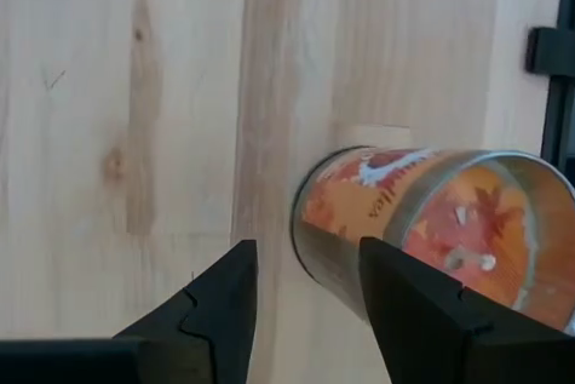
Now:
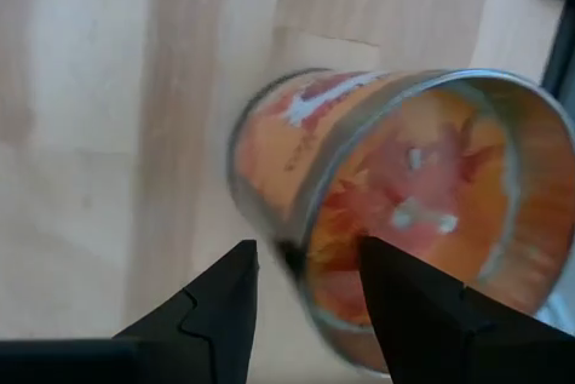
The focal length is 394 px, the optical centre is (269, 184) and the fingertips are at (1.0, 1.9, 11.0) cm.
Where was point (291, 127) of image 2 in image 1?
[366, 187]
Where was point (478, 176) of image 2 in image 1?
[507, 230]
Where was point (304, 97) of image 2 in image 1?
[371, 165]
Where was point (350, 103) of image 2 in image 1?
[419, 170]
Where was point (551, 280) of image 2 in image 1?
[570, 312]
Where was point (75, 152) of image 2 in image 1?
[186, 235]
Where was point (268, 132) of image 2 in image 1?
[340, 191]
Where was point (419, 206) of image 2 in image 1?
[466, 250]
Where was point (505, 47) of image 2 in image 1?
[509, 121]
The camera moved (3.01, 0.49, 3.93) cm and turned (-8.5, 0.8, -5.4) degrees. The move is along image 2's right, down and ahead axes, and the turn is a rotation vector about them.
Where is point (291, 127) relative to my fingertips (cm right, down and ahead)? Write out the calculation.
In image 1: (366, 187)
Lens distortion: small
Corrected for the turn = (366, 187) rotated by (8.5, -0.8, 5.4) degrees = (363, 137)
Parallax in x = 363 - 291 = 72 px
Pixels from centre = 363 - 269 = 94 px
Depth = (focal length * move right - pixels from centre * move ahead) / parallax = (394 * 3.01 - 94 * 3.93) / 72 = (1185.94 - 369.42) / 72 = 816.52 / 72 = 11.3 cm
Right of the camera = (x - centre x) * depth / focal length = (291 - 269) * 11.3 / 394 = 0.6 cm
Down from the camera = (y - centre y) * depth / focal length = (127 - 184) * 11.3 / 394 = -1.6 cm
From the fingertips = (right, down, depth) - fingertips = (0.6, -1.6, 11.3) - (1.0, 1.9, 11.0) = (-0.4, -3.5, 0.3) cm
Between the fingers? no
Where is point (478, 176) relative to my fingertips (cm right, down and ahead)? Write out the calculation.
In image 1: (507, 230)
Lens distortion: small, but the parallax is too slight for a reliable depth
Depth by eye ~ 11.1 cm
Right of the camera = (x - centre x) * depth / focal length = (478 - 269) * 11.1 / 394 = 5.9 cm
Down from the camera = (y - centre y) * depth / focal length = (176 - 184) * 11.1 / 394 = -0.2 cm
From the fingertips = (right, down, depth) - fingertips = (5.9, -0.2, 11.1) - (1.0, 1.9, 11.0) = (4.9, -2.1, 0.1) cm
Between the fingers? no
